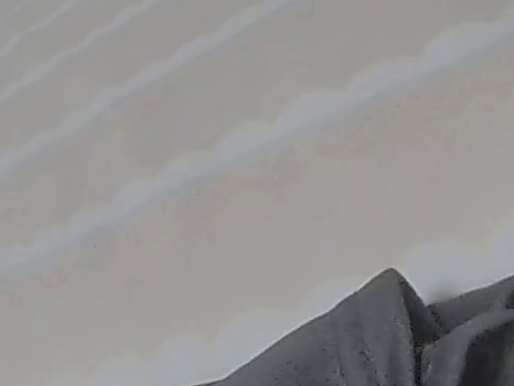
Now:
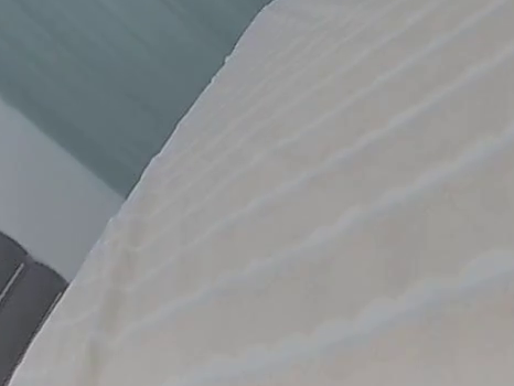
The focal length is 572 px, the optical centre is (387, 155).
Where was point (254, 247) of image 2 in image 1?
[6, 139]
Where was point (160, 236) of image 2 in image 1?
out of view
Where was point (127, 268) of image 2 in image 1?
out of view
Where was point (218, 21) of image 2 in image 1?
out of view
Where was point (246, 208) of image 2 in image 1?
out of view
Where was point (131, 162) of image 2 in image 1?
out of view
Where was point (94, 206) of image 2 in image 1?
out of view
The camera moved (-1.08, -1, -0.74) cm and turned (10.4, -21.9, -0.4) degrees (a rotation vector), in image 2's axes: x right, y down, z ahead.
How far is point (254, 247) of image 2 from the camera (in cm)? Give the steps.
Same point in image 1: (6, 139)
Lens distortion: too large to triangulate
Depth by eye ≈ 38.0 cm
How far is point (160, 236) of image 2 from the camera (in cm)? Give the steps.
Same point in image 1: out of view, so can't triangulate
Depth by eye ≈ 57.4 cm
